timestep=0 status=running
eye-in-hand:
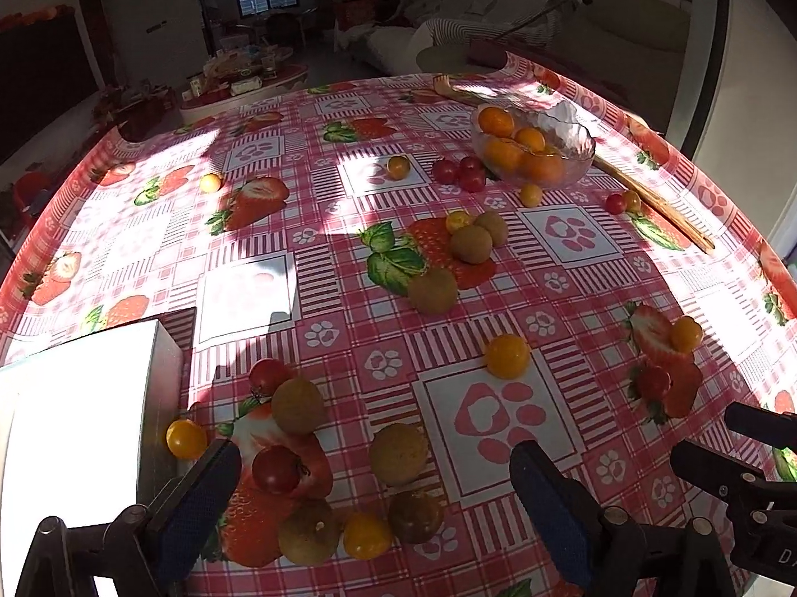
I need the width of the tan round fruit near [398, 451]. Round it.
roughly 3cm
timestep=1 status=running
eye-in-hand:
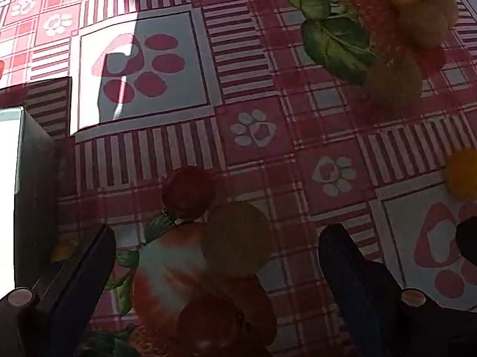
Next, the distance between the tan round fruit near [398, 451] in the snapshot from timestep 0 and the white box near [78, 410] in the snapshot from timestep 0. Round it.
Close to 17cm.
